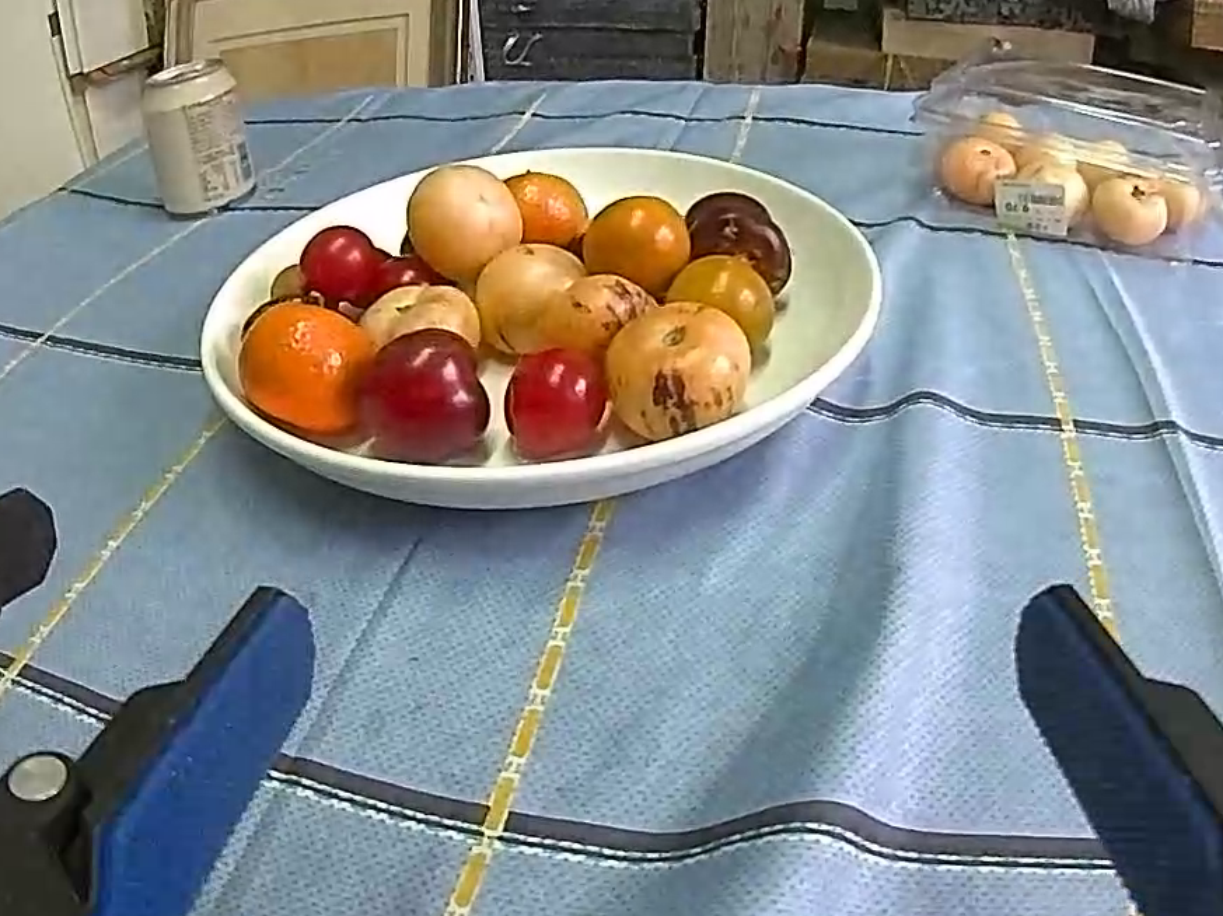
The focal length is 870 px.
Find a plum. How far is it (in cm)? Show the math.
Location: (425, 395)
Edges: (356, 399), (485, 392)
Span in pixels = √((485 − 356)² + (399 − 392)²) = 129 px
True span ≈ 3.9 cm
Distance = focal length × true span / span in pixels = 870 × 3.9 / 129 = 26.3 cm
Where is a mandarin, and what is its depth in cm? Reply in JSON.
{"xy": [306, 367], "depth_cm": 24.7}
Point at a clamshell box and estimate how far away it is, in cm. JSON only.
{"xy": [1083, 150], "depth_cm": 42.0}
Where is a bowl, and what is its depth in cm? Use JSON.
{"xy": [831, 290], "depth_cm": 32.0}
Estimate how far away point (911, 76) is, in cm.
125.3
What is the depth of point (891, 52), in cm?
124.5
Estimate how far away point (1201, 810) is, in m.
0.061
